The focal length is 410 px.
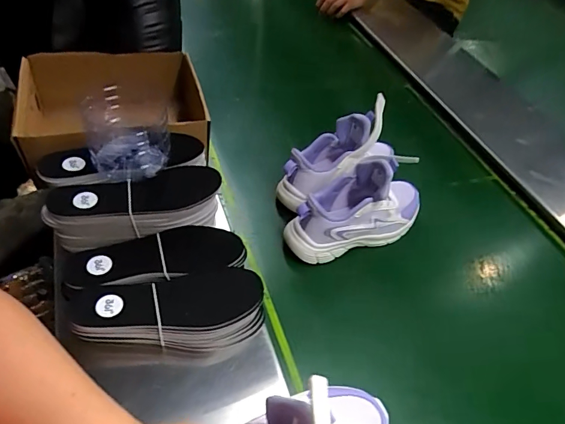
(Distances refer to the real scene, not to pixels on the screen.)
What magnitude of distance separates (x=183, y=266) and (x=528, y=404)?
1.522ft

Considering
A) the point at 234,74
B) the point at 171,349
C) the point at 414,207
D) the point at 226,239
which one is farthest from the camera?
the point at 234,74

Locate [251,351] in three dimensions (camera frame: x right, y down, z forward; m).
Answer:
(-0.037, 0.167, 0.486)

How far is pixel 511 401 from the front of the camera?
0.506m

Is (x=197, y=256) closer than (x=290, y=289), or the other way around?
(x=197, y=256)

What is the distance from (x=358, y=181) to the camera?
620mm

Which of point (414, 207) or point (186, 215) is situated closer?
point (186, 215)

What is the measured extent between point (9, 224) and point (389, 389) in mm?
1178

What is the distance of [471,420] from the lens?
485mm

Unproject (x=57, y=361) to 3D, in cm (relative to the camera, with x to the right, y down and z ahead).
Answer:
(-16.0, 10.7, 29.0)

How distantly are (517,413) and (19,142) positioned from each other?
2.374 feet

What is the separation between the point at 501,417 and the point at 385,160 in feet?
1.158

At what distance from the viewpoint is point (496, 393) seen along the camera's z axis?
508 mm

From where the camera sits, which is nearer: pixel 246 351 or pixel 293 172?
pixel 246 351

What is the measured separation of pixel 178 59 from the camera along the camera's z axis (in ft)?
2.215

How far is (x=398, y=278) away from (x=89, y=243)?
0.467 metres

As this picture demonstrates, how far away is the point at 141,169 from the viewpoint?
53.1cm

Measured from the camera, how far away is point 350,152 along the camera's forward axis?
62.8 centimetres

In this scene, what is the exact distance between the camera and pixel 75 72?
0.679 m

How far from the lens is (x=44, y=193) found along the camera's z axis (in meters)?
1.191

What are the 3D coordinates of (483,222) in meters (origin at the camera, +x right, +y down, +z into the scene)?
(0.359, 0.019, 0.724)

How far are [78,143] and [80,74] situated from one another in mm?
214

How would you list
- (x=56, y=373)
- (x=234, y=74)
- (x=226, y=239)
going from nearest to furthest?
(x=56, y=373)
(x=226, y=239)
(x=234, y=74)
